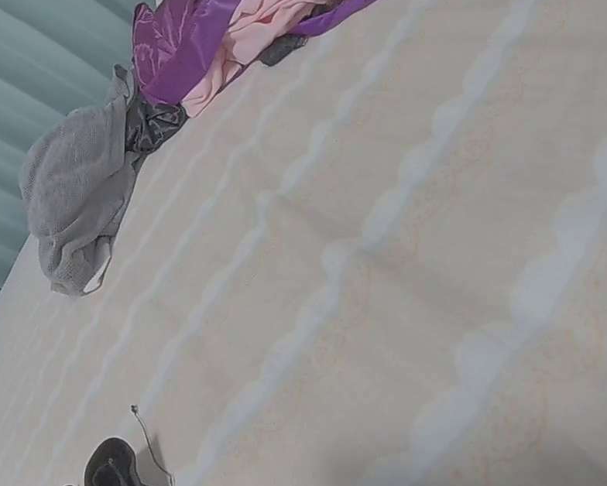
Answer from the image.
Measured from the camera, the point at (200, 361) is 8.3 inches away.
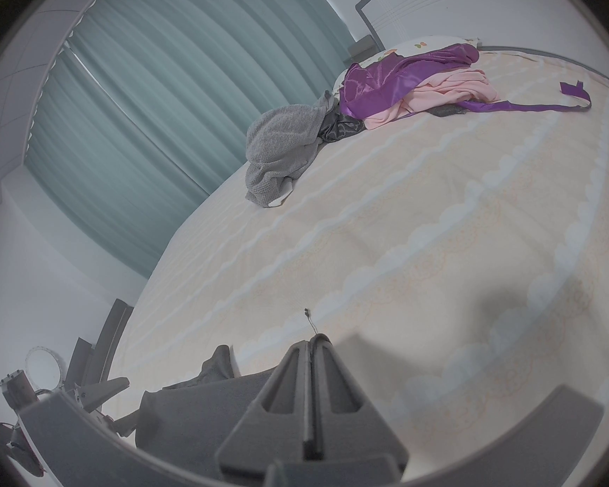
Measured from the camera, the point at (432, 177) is 5.4 inches away.
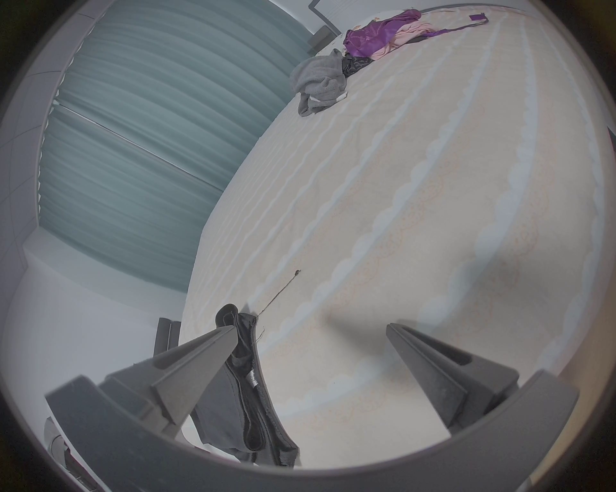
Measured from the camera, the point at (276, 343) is 6.6 inches away.
